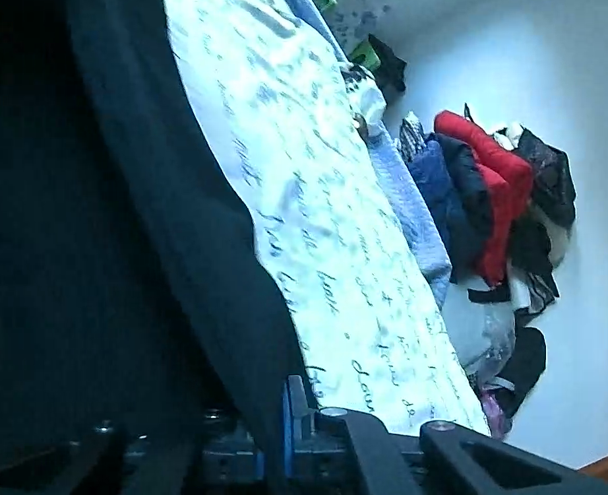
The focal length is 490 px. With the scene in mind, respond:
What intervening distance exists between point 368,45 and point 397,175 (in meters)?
1.665

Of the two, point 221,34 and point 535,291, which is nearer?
point 221,34

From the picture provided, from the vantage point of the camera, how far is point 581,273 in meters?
2.098

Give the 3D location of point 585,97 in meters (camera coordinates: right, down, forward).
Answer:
(1.508, -0.813, 2.230)

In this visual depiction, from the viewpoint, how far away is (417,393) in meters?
0.406

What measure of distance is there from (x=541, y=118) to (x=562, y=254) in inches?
29.20

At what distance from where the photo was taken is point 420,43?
277.5cm

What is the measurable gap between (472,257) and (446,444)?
1.848 meters

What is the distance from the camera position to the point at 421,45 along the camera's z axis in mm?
2773

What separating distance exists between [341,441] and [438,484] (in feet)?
0.074

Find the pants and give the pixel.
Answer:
(170, 176)

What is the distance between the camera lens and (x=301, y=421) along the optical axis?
10.2 cm

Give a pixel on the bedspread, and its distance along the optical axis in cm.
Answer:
[309,200], 39.8 cm

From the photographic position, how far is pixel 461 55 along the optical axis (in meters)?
2.631

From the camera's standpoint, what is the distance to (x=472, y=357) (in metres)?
1.819

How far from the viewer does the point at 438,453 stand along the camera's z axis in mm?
78

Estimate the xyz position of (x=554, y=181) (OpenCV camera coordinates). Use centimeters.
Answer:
(103.4, -28.2, 182.9)

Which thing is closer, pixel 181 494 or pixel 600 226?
pixel 181 494

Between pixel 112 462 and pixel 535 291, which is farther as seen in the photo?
pixel 535 291
